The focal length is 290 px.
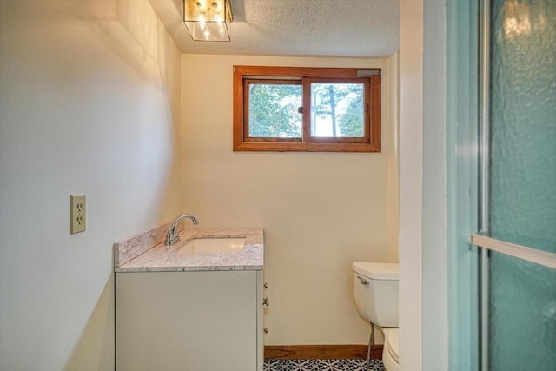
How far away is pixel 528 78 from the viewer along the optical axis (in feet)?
1.83

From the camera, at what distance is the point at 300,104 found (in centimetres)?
223

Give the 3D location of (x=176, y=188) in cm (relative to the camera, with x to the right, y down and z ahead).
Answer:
(-73, 2, 205)

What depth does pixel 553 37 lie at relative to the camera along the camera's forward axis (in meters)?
0.52

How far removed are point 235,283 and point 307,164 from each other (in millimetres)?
1220

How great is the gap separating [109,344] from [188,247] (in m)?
0.69

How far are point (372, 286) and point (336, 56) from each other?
5.53 ft

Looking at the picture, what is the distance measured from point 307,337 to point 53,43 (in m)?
2.21

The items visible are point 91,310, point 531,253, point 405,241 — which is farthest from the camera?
point 91,310

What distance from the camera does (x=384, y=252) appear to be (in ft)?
7.19

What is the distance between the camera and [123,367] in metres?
1.17

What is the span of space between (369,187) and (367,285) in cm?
73

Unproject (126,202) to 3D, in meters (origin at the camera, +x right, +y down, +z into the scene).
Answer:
(-0.68, 0.07, 1.27)

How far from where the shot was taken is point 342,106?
7.38 ft

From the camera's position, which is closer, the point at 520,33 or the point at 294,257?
the point at 520,33

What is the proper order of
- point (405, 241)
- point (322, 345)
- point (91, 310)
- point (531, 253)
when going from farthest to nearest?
1. point (322, 345)
2. point (91, 310)
3. point (405, 241)
4. point (531, 253)

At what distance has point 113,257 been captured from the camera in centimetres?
117

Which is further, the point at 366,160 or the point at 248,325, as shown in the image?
the point at 366,160

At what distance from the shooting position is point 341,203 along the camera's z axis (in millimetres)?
2188

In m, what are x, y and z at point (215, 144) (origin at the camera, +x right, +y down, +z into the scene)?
(-0.47, -0.31, 2.16)

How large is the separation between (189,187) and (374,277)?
1448 millimetres

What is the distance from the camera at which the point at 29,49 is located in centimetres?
75
